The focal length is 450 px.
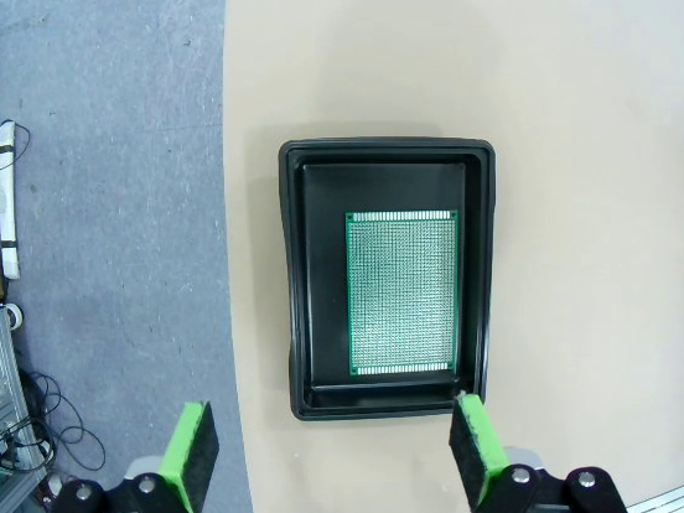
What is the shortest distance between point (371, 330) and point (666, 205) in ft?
0.926

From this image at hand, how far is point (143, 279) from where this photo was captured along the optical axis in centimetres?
120.0

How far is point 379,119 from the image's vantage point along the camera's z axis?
30.0 centimetres

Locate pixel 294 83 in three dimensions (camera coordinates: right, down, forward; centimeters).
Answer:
(-3.3, -12.0, 29.3)

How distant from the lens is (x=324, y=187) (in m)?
0.302

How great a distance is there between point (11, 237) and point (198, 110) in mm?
728

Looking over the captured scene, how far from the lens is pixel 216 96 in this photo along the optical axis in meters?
1.134

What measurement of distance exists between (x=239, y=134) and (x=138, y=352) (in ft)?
3.748

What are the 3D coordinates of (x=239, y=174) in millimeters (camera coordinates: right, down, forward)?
(-70, -57, 301)

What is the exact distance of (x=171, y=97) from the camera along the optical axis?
1127 mm

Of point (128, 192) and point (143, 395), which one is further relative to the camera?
point (143, 395)

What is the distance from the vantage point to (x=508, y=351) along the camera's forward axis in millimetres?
329

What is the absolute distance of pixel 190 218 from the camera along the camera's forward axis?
1180 millimetres

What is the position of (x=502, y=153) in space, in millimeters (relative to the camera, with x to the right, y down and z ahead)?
(117, -76, 307)

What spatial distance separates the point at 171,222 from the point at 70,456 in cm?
95.5

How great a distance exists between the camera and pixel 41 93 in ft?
3.598

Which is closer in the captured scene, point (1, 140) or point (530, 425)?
point (530, 425)

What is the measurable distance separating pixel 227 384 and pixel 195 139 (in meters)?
0.710

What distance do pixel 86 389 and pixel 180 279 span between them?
0.525m

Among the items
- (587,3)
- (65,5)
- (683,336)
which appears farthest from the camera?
(65,5)

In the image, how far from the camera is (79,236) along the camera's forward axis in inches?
46.10

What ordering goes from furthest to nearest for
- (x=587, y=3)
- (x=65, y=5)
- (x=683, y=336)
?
(x=65, y=5) → (x=683, y=336) → (x=587, y=3)

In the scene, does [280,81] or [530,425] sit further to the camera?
[530,425]
